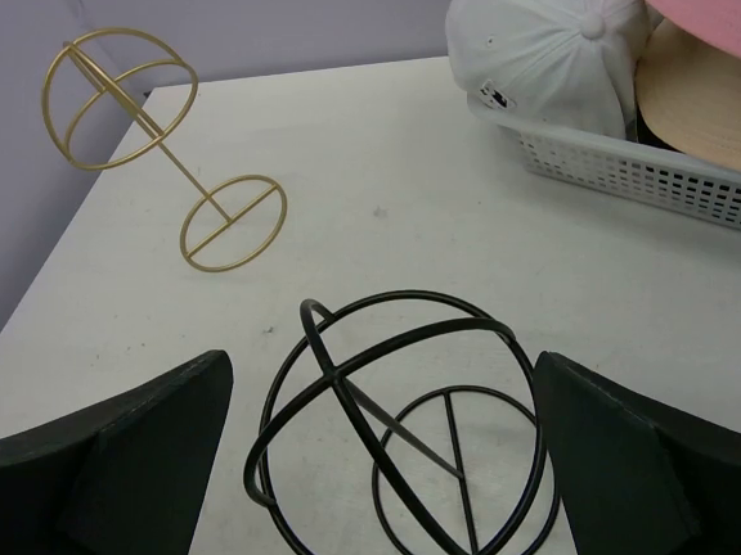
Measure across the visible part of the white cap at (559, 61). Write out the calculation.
Actual size: about 14.3 cm
Opposite edges: (450, 61), (634, 61)
Size in pixels = 634 - 450 = 184 px
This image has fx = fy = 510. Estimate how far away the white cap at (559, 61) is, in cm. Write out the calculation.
Depth = focal length * actual size / size in pixels = 510 * 14.3 / 184 = 39.6 cm
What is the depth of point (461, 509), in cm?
38.0
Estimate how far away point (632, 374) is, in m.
0.39
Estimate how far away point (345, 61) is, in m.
0.72
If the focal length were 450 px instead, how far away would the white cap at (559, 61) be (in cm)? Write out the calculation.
Depth = focal length * actual size / size in pixels = 450 * 14.3 / 184 = 35.0 cm
